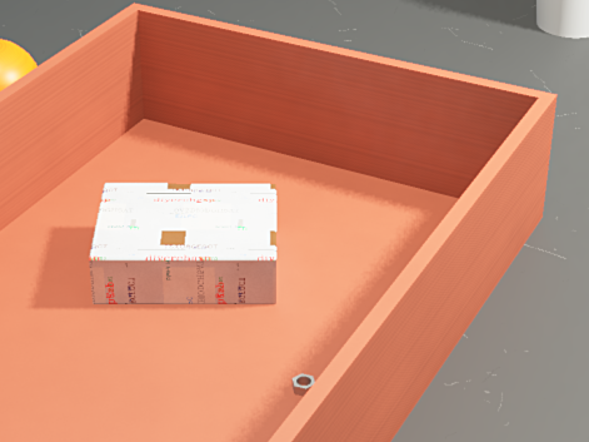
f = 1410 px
If you stretched a string from the box at (185, 244) straight to the surface at (189, 79), how long would it be? Tell me briefly.
approx 7 in
Which is nearer to us in this shot, the box at (185, 244) or the surface at (319, 117)? Tell me briefly.
Should be the box at (185, 244).
The surface at (417, 51) or the surface at (373, 180): which one is farther away from the camera? Tell me briefly.
The surface at (417, 51) is deeper.
Find the depth of the surface at (265, 361). Tell me briefly.
Depth: 26 in.
Is the surface at (492, 174) further away from the camera than the surface at (269, 132)?
No.
